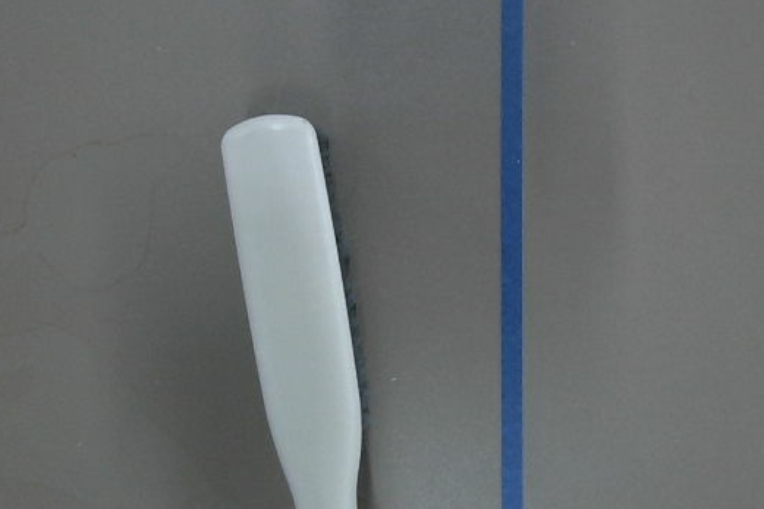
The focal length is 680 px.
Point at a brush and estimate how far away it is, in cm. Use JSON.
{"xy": [276, 178], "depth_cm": 27.9}
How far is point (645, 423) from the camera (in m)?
0.320
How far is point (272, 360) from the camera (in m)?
0.287
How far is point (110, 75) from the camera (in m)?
0.319
